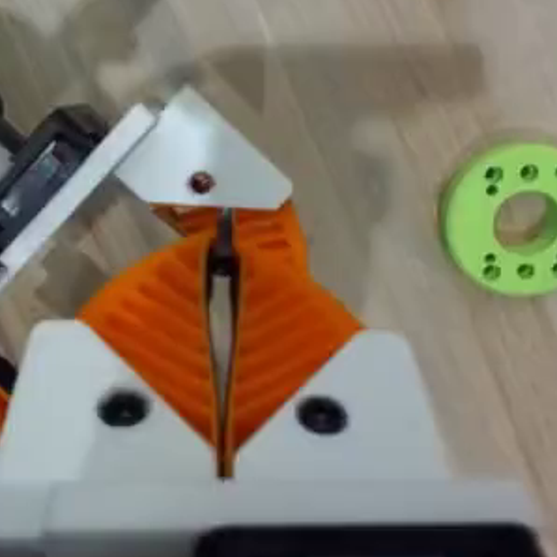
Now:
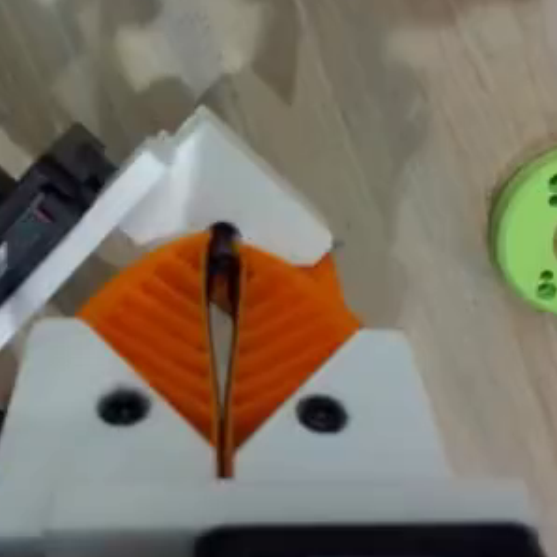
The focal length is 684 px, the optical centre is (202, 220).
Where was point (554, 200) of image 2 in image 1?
[490, 190]
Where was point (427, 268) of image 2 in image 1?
[387, 259]
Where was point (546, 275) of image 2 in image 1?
[490, 258]
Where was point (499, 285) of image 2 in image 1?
[451, 268]
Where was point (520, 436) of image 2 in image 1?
[482, 417]
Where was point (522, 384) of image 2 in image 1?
[479, 365]
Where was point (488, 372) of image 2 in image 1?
[448, 356]
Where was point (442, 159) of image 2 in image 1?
[394, 161]
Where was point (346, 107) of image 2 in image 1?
[310, 117]
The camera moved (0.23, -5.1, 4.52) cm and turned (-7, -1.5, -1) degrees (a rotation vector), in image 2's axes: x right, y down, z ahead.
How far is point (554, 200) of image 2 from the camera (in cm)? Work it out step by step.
Same point in image 1: (490, 190)
Lens distortion: small
With the camera's turn undone = (490, 190) rotated by (7, 1.5, 1) degrees = (516, 110)
Shift in y = 110 − 200 = -90 px
Pixels from centre = 110 − 220 = -110 px
Depth = (focal length × move down − pixels from centre × move ahead) / shift = (684 × (-5.1) − (-110) × 4.52) / (-90) = (-3488.4 − (-497.2)) / (-90) = -2991.2 / (-90) = 33.2 cm
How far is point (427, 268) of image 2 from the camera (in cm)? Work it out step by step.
Same point in image 1: (387, 259)
Lens distortion: small
With the camera's turn undone = (387, 259) rotated by (7, 1.5, 1) degrees = (406, 179)
Shift in y = 179 − 268 = -89 px
Pixels from centre = 179 − 220 = -41 px
Depth = (focal length × move down − pixels from centre × move ahead) / shift = (684 × (-5.1) − (-41) × 4.52) / (-89) = (-3488.4 − (-185.32)) / (-89) = -3303.08 / (-89) = 37.1 cm
